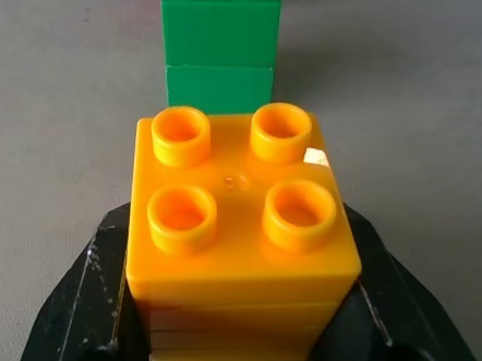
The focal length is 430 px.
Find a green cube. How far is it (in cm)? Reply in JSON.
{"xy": [221, 3], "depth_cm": 11.6}
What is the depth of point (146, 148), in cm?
7.8
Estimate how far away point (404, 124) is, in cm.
13.6
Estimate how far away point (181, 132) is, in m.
0.077
